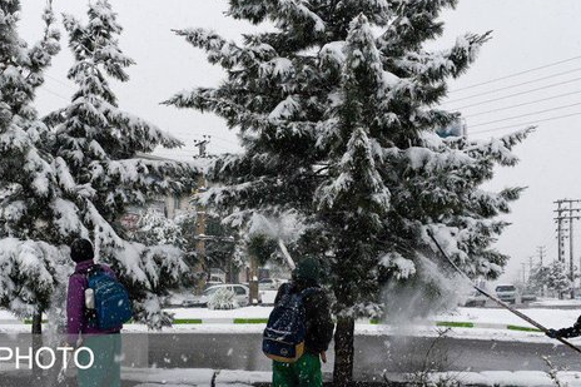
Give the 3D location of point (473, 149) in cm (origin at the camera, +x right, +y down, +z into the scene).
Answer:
(252, -60, 794)

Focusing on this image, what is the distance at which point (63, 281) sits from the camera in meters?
7.24

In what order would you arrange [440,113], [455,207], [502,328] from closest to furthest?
[455,207]
[440,113]
[502,328]

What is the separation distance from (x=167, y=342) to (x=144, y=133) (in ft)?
33.5

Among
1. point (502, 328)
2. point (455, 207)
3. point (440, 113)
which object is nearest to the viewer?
point (455, 207)

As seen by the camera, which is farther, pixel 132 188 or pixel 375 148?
pixel 132 188

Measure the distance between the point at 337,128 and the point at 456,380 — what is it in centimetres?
484

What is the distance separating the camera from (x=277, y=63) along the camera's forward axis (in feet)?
25.7

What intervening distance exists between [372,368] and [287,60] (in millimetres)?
7996

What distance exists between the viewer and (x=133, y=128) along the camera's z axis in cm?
864

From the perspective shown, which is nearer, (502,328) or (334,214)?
(334,214)

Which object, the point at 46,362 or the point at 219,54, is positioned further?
the point at 46,362

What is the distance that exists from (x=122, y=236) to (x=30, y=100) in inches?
93.8

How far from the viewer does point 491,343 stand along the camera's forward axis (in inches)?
731

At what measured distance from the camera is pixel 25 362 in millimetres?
11757

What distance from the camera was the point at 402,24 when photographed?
7717mm

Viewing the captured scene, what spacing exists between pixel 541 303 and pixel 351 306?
47.4m

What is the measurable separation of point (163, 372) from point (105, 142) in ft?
16.4

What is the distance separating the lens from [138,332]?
68.0 ft

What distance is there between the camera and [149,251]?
839 cm

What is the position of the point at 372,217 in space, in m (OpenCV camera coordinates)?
(1.00, 0.29, 6.95)

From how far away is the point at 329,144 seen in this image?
766 cm

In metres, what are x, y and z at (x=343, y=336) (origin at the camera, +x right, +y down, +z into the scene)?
(0.76, 2.03, 8.05)
